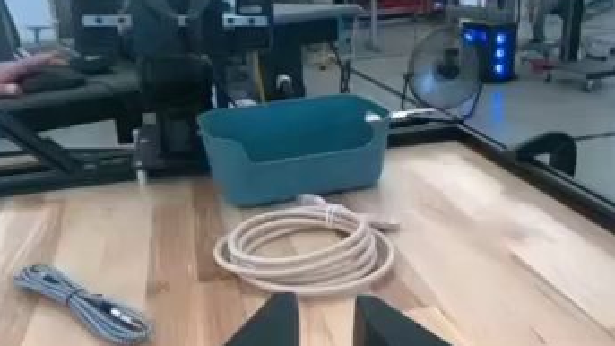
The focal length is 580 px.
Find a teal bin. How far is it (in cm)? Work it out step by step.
Location: (336, 153)
Opposite edges: (208, 161), (386, 138)
Size in the image = sqrt((386 - 208)**2 + (161 - 138)**2) = 179 px
Real size ~ 18.8 cm
Depth = focal length * real size / size in the image = 580 * 18.8 / 179 = 60.9 cm
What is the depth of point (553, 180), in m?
0.58
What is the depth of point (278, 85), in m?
1.62
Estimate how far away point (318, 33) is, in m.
1.21
